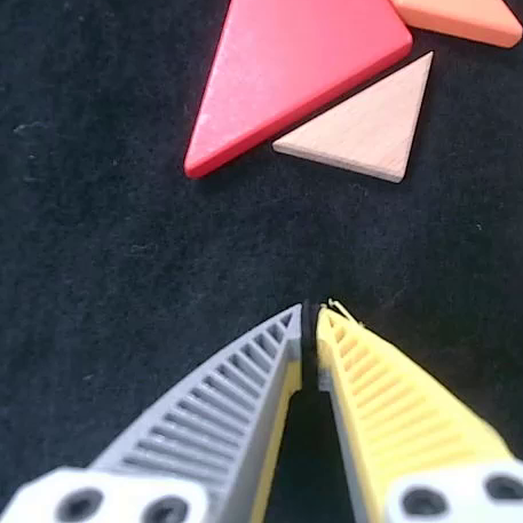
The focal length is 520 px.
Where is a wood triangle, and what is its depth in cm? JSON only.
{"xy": [366, 128], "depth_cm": 13.1}
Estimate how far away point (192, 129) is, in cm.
13.5
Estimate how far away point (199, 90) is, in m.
0.136
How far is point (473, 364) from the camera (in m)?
0.133
